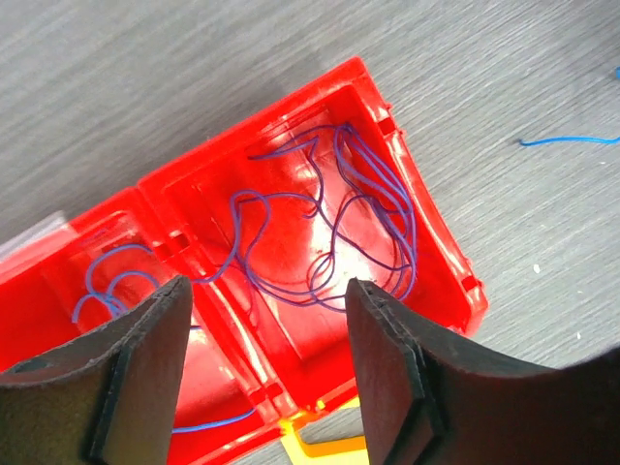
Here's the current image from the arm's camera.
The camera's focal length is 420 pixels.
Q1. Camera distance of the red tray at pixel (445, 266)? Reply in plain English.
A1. That's 21.5cm.

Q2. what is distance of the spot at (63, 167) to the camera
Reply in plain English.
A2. Roughly 26.1cm from the viewpoint.

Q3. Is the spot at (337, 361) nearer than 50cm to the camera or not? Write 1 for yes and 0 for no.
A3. 1

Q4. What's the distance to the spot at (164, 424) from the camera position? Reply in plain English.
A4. It's 10.5cm away.

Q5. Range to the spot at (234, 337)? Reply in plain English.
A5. The depth is 20.7cm.

